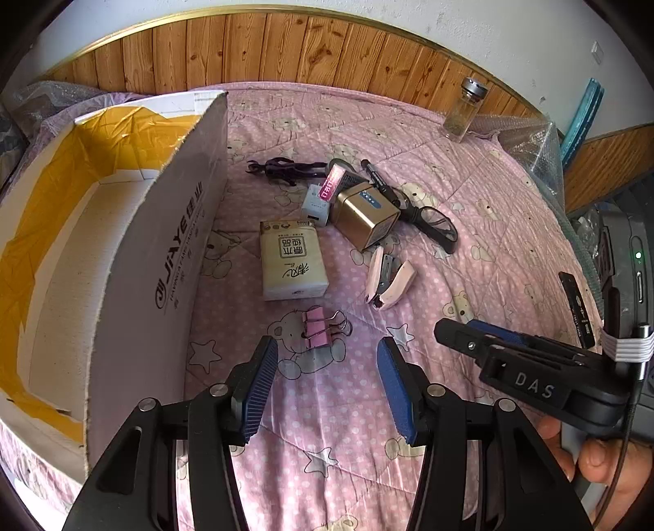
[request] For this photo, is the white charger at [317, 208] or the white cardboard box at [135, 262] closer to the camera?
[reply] the white cardboard box
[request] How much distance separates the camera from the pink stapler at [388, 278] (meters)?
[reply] 0.232 meters
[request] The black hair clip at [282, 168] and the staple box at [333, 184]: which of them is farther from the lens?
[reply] the black hair clip
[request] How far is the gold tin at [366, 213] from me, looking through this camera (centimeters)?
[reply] 23.3 centimeters
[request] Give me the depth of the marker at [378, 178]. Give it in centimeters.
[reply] 30.4 centimeters
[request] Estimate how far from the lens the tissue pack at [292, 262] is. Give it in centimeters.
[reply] 21.2 centimeters
